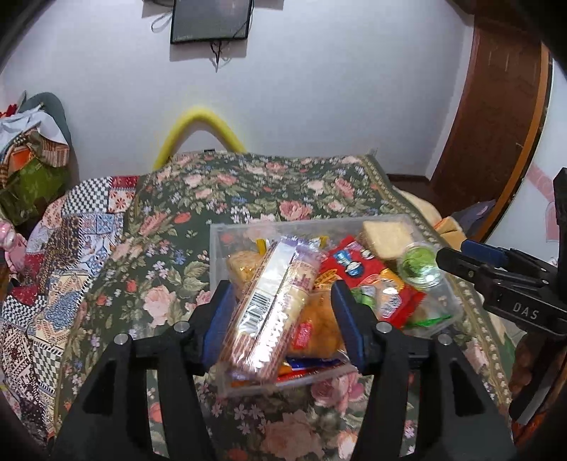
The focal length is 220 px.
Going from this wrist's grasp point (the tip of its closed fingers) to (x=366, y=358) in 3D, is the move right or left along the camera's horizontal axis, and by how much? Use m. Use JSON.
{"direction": "right", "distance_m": 0.030}

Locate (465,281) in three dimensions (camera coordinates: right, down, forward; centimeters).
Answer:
(31.4, 9.1, 27.0)

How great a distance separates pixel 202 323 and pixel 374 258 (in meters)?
0.18

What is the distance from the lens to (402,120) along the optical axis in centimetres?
141.7

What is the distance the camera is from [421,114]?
1408 millimetres

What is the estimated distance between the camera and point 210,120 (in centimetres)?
107.9

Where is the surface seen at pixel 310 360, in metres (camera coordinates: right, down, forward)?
(0.021, 0.105, 0.151)

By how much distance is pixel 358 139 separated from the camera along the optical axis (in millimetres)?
1468

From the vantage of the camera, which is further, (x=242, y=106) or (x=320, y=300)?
(x=242, y=106)

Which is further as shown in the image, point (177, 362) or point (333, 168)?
point (333, 168)

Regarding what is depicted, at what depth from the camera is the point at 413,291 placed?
0.19 m

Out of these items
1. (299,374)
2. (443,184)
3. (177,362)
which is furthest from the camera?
(443,184)

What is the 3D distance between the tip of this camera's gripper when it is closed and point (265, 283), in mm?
24

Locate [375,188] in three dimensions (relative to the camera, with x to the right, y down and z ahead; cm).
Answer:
(22.4, -10.1, 49.6)

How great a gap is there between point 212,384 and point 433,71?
217.9cm

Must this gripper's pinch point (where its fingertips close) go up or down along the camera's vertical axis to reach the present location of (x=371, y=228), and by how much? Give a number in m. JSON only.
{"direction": "up", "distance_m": 0.036}

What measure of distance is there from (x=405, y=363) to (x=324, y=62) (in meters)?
1.43

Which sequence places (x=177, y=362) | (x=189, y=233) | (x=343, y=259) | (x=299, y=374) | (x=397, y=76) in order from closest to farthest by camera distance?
(x=177, y=362)
(x=299, y=374)
(x=343, y=259)
(x=189, y=233)
(x=397, y=76)

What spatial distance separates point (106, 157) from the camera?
3.207 ft

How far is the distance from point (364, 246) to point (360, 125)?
1.46m

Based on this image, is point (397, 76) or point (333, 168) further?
point (397, 76)

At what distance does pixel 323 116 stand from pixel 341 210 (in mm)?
1113

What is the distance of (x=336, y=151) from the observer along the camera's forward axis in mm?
1500

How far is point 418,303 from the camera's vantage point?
0.594ft

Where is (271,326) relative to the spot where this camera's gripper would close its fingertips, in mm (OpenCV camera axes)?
(-8, 29, 3)

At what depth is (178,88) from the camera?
90.2 cm

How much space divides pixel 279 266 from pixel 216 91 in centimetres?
120.8
